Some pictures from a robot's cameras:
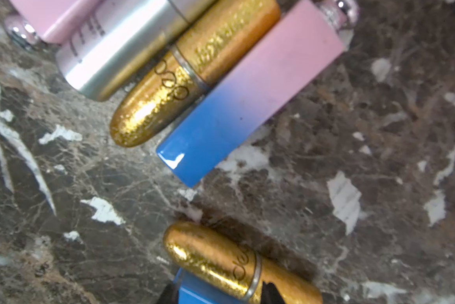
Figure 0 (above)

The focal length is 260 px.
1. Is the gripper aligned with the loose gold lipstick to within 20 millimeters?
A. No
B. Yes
B
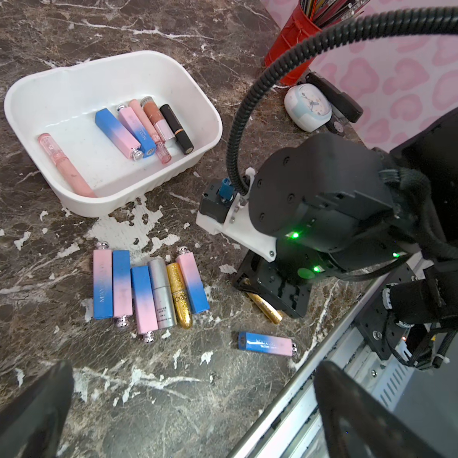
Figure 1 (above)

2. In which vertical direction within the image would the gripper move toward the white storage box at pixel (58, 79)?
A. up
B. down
A
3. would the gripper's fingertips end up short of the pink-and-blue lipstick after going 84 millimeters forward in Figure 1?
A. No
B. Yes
B
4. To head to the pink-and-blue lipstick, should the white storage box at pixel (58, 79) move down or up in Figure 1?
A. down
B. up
A
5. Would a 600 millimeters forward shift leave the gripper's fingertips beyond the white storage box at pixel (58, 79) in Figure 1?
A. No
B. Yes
B
